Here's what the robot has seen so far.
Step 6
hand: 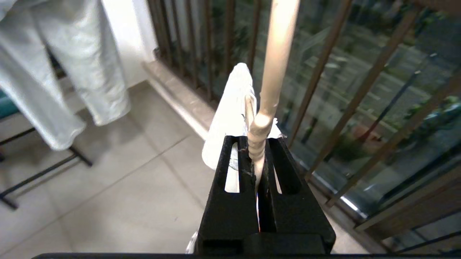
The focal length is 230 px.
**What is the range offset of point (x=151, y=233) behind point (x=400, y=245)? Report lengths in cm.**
Roughly 42.3 cm.

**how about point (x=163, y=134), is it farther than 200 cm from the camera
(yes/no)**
No.

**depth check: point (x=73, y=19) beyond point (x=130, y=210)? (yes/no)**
No.

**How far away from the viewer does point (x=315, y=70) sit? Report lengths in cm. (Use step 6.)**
Roughly 67.6 cm.

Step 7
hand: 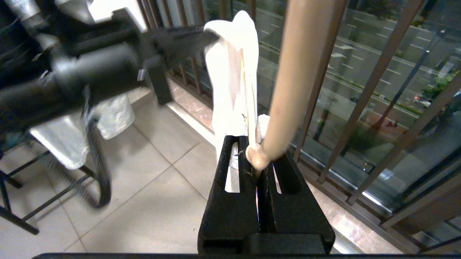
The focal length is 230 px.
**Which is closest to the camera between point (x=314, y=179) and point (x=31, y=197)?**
Point (x=314, y=179).

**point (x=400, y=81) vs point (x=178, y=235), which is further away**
Point (x=178, y=235).

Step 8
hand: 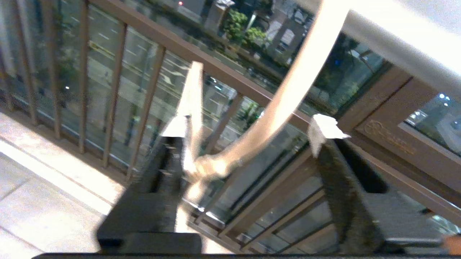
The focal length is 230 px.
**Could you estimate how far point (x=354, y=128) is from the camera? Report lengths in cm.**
Roughly 60.0 cm.

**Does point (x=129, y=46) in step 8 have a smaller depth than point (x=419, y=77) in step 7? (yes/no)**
No.

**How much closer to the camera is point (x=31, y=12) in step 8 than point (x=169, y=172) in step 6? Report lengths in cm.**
63.8 cm.

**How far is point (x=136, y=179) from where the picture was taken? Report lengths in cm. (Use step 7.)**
Roughly 145.9 cm.

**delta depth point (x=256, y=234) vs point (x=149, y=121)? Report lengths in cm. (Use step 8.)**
Roughly 17.9 cm.

